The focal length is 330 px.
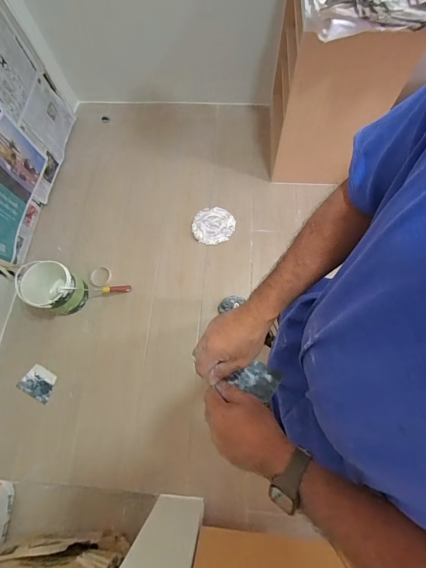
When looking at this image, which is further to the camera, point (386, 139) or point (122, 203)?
point (122, 203)

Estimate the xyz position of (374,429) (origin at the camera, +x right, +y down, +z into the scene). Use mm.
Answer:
(129, 112, 287)

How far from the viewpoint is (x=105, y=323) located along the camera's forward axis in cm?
135.8

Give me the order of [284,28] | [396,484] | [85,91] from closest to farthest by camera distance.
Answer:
[396,484] → [284,28] → [85,91]

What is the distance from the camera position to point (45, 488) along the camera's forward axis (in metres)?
1.29

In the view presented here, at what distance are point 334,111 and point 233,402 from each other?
1041 mm

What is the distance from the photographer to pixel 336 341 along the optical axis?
1.070ft

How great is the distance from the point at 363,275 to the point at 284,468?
22.8 centimetres

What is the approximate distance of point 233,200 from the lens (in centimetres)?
157.2

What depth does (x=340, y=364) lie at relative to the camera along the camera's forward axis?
326 millimetres

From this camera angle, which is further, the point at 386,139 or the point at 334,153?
the point at 334,153

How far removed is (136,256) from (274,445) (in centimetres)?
115.8

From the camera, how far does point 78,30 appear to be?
43.37 inches

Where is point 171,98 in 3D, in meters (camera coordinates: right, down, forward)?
(-0.234, -1.040, 1.658)

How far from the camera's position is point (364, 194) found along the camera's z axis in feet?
1.16

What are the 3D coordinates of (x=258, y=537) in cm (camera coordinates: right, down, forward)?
(12.2, 66.6, 102.9)

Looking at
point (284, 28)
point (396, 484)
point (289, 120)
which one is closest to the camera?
point (396, 484)

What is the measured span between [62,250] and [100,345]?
1.485ft

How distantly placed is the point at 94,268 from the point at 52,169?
57.1 cm

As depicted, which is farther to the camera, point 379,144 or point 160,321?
point 160,321

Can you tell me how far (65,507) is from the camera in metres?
1.27

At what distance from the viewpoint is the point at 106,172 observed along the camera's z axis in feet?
5.23

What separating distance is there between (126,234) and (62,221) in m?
0.31
